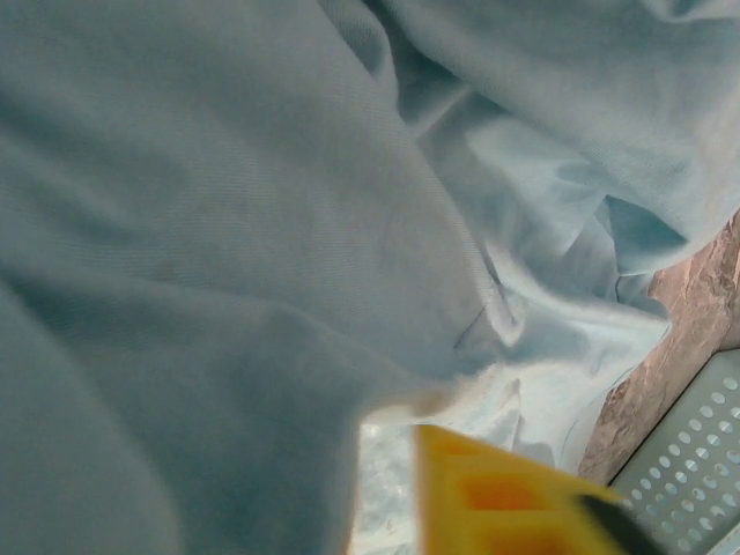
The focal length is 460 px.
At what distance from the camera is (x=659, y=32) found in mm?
108

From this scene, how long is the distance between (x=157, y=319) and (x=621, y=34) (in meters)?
0.12

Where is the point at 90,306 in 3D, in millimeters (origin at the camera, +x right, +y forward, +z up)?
(-51, 81, -5)

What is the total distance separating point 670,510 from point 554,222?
34.8cm

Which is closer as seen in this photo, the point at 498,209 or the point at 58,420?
the point at 58,420

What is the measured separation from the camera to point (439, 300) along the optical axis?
0.13 m

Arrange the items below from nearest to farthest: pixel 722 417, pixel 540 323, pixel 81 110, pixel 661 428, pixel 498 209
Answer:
pixel 81 110
pixel 498 209
pixel 540 323
pixel 722 417
pixel 661 428

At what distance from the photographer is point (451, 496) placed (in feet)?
0.20

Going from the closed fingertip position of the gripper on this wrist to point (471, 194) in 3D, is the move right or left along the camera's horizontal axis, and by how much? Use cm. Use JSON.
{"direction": "right", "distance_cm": 2.9}

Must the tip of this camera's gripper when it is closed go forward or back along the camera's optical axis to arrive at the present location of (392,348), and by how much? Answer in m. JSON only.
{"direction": "forward", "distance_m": 0.030}

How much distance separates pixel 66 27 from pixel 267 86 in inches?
1.33

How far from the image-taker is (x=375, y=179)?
0.340 ft

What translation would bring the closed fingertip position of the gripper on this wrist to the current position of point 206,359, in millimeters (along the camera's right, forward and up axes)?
(-36, 1, 18)

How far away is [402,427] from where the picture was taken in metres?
0.16

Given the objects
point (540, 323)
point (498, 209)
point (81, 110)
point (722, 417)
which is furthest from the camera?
point (722, 417)

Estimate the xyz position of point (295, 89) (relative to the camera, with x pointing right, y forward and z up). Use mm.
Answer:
(-16, 89, 37)

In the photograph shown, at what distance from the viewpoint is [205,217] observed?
0.09 meters

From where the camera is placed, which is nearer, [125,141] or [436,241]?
[125,141]

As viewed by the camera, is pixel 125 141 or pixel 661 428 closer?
pixel 125 141

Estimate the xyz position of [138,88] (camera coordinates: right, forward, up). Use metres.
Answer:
(-0.042, 0.079, 0.033)

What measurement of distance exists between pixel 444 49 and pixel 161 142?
69 mm

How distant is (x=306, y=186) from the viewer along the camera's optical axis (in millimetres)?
96

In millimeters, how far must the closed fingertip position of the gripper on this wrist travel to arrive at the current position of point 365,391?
20

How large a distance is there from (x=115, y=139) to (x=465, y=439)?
3.18 inches

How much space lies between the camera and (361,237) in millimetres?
107

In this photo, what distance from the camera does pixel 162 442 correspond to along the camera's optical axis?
9.0 cm
